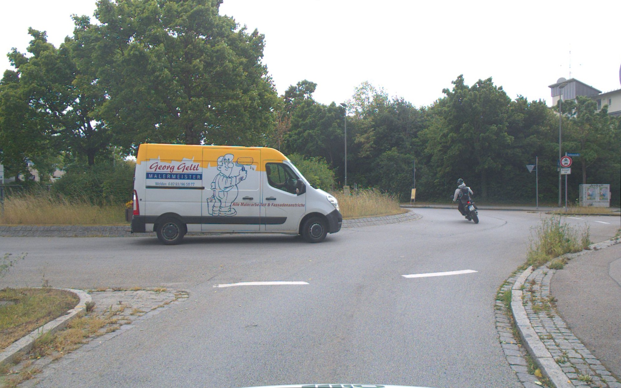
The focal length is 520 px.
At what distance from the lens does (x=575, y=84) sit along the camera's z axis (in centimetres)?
6002

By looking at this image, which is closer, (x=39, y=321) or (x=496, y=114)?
(x=39, y=321)

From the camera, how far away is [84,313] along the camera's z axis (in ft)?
20.0

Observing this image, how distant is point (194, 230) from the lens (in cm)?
1323

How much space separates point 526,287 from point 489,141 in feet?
106

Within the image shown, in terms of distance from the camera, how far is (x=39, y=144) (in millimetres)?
23615

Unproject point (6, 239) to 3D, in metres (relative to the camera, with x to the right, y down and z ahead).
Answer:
(-9.10, 1.35, 15.37)

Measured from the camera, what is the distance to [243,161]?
1336cm

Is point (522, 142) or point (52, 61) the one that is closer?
point (52, 61)

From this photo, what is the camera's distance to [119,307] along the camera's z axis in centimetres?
653

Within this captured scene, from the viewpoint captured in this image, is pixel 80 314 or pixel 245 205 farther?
pixel 245 205

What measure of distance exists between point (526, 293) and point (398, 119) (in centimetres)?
4123

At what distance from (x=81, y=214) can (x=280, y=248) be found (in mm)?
8165

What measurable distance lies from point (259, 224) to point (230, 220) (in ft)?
2.46

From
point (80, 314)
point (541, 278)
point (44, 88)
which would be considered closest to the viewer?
point (80, 314)

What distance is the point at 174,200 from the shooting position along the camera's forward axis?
1309 cm

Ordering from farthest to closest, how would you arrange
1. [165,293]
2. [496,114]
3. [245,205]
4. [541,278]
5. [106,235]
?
[496,114] → [106,235] → [245,205] → [541,278] → [165,293]

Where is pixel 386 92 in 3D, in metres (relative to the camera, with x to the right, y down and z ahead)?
(6.91, -9.20, 51.07)

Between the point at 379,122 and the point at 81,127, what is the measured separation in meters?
29.7

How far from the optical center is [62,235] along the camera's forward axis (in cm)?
1544

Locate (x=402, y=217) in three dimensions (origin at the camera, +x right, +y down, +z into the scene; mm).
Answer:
(3438, 1021, 20682)

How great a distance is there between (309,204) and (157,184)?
385 centimetres

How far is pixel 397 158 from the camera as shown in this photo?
1754 inches
